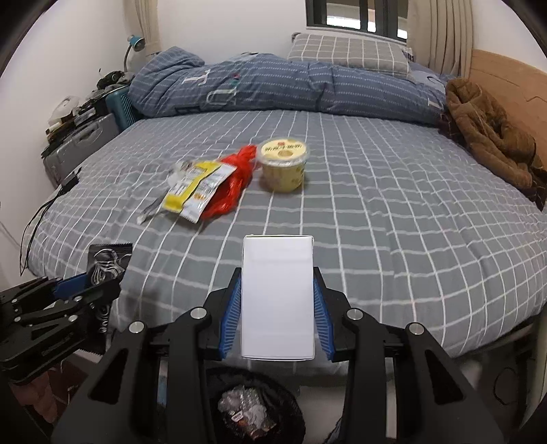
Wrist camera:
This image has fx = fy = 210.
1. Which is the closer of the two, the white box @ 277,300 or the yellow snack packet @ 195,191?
white box
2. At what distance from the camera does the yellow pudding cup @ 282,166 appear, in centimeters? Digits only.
30.5
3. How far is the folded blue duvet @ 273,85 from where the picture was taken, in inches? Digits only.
27.8
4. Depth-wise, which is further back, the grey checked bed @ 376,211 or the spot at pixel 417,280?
grey checked bed @ 376,211
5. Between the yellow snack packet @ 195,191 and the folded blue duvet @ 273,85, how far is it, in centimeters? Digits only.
65.4
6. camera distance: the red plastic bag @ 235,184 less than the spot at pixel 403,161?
Yes.
